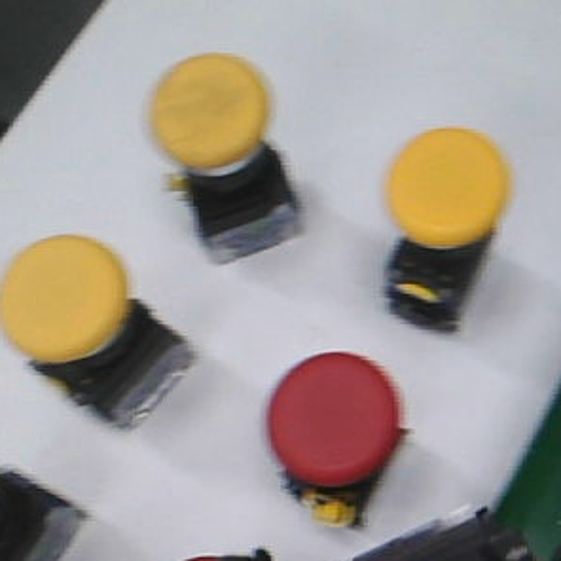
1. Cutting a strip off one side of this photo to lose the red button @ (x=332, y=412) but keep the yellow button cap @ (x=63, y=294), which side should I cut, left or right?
Right.
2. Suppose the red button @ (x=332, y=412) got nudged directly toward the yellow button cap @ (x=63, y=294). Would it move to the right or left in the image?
Left.
